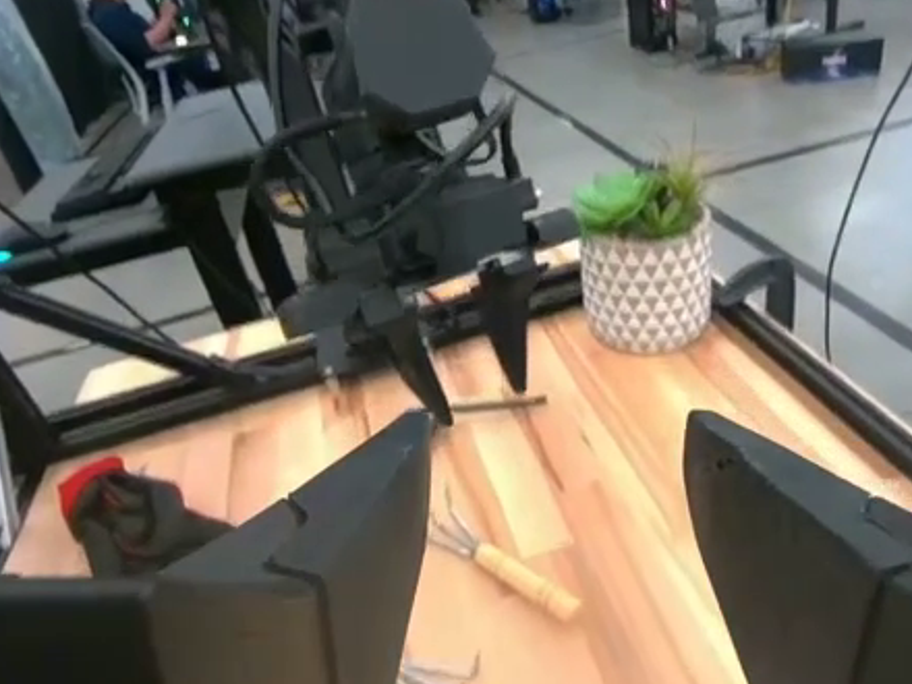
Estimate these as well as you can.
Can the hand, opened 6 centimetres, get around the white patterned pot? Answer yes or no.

no

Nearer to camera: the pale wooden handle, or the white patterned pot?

the pale wooden handle

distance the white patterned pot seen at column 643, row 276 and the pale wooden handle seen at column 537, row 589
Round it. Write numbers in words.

thirty-one centimetres

